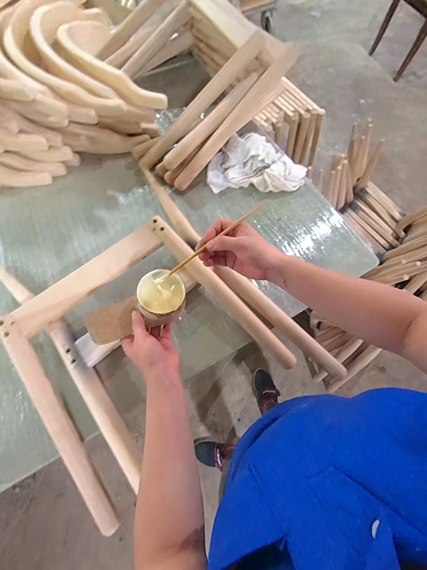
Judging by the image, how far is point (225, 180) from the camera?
0.71 metres

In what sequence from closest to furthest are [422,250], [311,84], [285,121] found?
[422,250]
[285,121]
[311,84]

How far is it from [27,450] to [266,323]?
1.698 feet

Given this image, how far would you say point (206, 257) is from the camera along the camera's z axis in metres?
0.43

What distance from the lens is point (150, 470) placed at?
0.33 meters

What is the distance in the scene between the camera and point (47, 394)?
487 millimetres

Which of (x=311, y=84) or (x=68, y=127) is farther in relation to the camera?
(x=311, y=84)

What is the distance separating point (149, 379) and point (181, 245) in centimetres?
29.0

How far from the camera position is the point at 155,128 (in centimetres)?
76.4

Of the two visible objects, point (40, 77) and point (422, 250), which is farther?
point (422, 250)

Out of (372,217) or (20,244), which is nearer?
(20,244)

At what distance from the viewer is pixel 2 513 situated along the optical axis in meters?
1.10

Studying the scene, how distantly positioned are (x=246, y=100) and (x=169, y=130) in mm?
212

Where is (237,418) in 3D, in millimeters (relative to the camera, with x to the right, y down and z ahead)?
(109, 609, 1223)

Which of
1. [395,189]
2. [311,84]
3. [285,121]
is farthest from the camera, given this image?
[311,84]

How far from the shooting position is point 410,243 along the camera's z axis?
34.73 inches

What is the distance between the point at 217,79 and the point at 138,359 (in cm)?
70.1

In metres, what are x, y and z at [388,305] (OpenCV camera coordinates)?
(0.232, 0.027, 0.353)

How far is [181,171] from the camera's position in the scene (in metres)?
0.68

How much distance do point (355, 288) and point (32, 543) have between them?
1.60m

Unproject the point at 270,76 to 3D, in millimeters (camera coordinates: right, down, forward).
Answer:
(140, -516, 662)

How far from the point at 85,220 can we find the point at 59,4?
713 millimetres

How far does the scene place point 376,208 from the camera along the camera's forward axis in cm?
121.9
